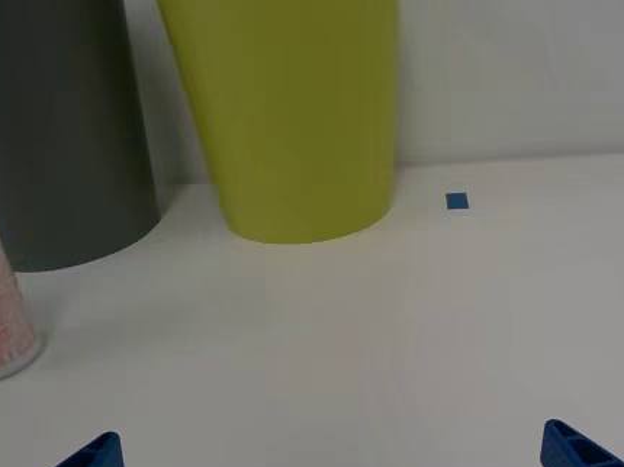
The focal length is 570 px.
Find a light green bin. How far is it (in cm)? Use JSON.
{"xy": [288, 68], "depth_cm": 39.9}
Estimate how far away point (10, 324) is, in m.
0.342
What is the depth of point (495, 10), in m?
0.534
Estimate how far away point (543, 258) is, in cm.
41.7
